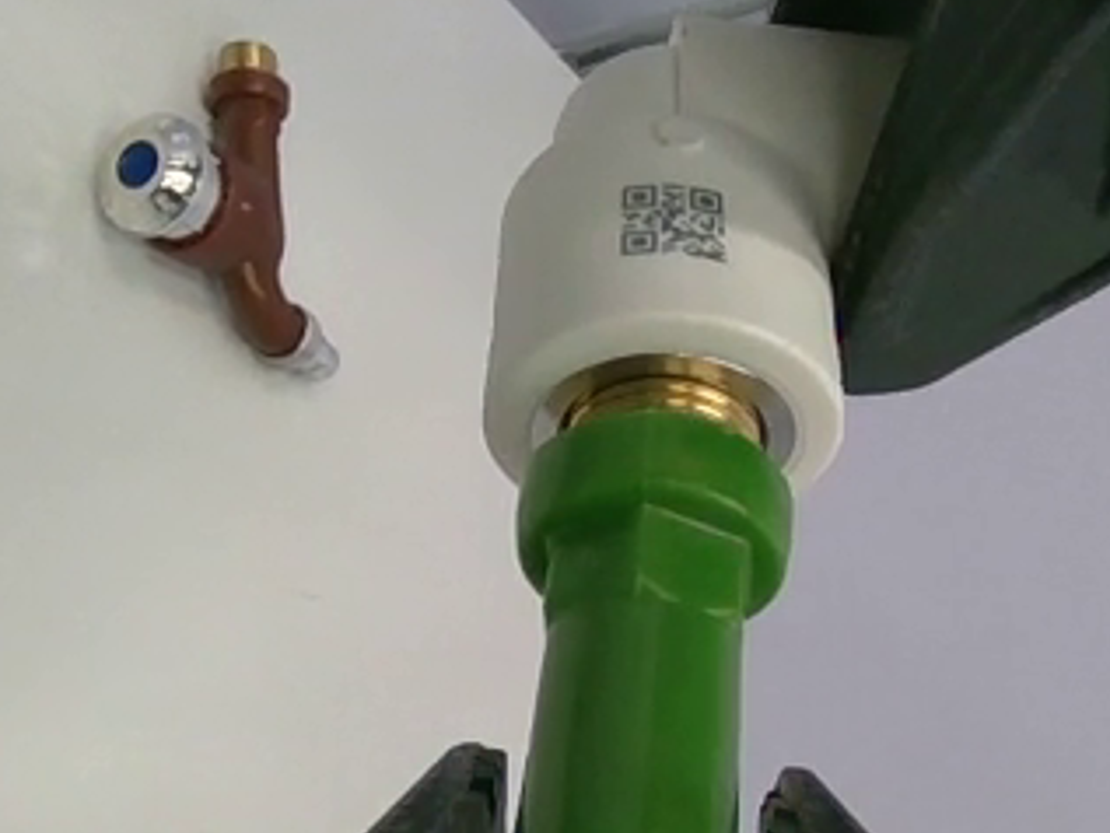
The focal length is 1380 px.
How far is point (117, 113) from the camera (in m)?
0.434
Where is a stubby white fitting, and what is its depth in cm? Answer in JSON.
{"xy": [674, 222], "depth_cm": 13.8}
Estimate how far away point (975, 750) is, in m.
0.675
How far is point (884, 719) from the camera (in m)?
0.698
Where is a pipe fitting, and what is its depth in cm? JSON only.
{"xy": [194, 187], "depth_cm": 41.2}
